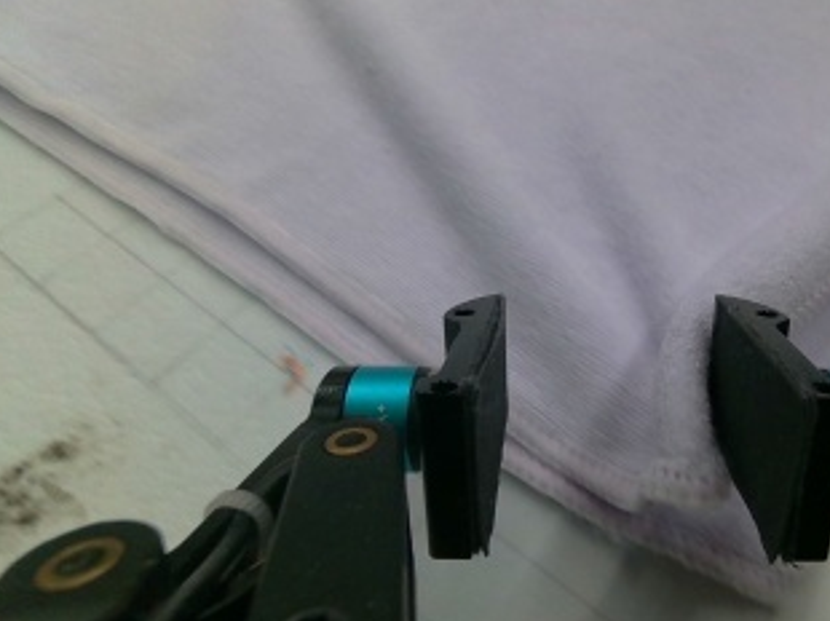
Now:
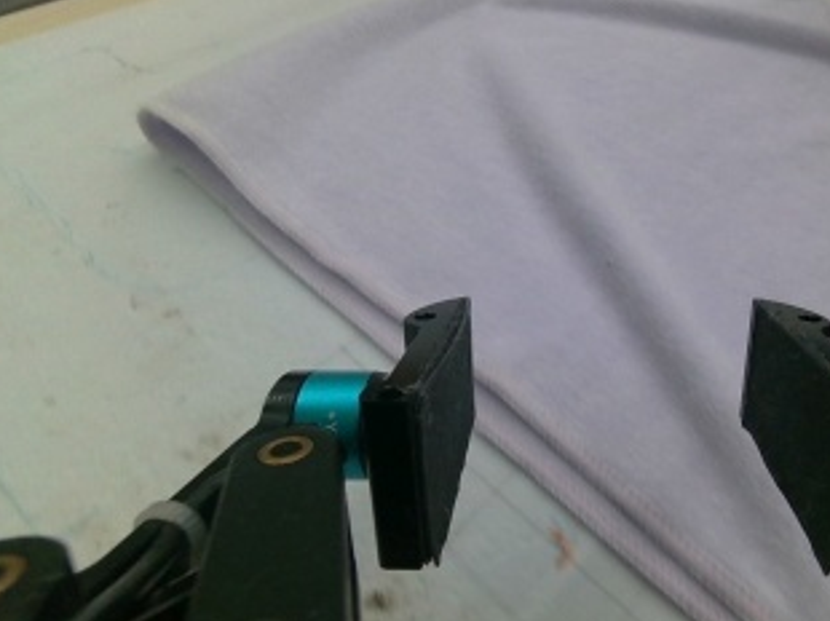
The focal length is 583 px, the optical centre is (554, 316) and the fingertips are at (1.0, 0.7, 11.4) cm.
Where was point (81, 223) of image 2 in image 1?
out of view
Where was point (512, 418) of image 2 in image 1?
[264, 258]
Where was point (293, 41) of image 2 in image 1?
out of view
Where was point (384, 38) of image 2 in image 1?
out of view
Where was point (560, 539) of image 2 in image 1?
[292, 365]
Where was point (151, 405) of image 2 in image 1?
out of view
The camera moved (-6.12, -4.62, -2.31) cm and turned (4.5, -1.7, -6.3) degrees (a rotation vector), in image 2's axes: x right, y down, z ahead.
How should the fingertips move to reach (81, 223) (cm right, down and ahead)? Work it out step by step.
Same point in image 1: out of view, so can't triangulate
Depth ≈ 21.8 cm
Right of the camera ≈ -17.9 cm
Down from the camera ≈ -3.5 cm
From the fingertips = (right, down, depth) − fingertips = (-17.9, -3.5, 21.8) − (1.0, 0.7, 11.4) = (-18.9, -4.2, 10.4) cm
Is that point where the fingertips would close? no
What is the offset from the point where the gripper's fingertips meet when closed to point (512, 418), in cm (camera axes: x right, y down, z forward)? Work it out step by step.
Same point in image 1: (264, 258)
Lens distortion: small
Corrected for the turn = (264, 258) rotated by (-4.5, 1.7, 6.3) degrees = (293, 275)
Disparity in x = 293 − 512 = -219 px
Pixels from centre = 293 − 554 = -261 px
Depth = (focal length × move right − pixels from centre × move ahead) / disparity = (583 × (-6.12) − (-261) × (-2.31)) / (-219) = (-3567.96 − 602.91) / (-219) = -4170.87 / (-219) = 19.0 cm
Right of the camera = (x − centre x) × depth / focal length = (512 − 554) × 19.0 / 583 = -1.4 cm
Down from the camera = (y − centre y) × depth / focal length = (418 − 316) × 19.0 / 583 = 3.3 cm
From the fingertips = (right, down, depth) − fingertips = (-1.4, 3.3, 19.0) − (1.0, 0.7, 11.4) = (-2.4, 2.6, 7.6) cm
Is that point where the fingertips would close? no
